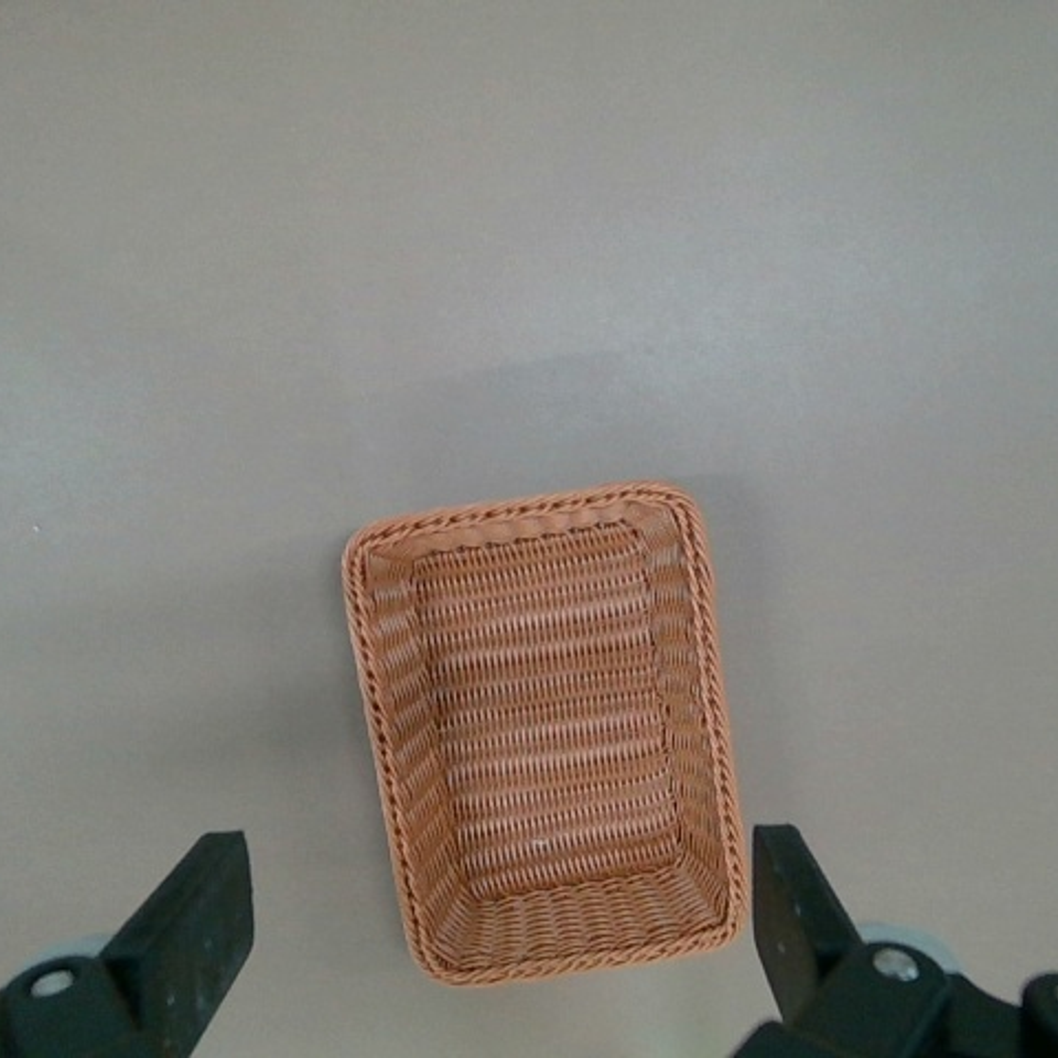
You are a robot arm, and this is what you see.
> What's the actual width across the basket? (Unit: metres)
Approximately 0.236m
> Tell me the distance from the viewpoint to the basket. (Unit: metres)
Approximately 0.622m
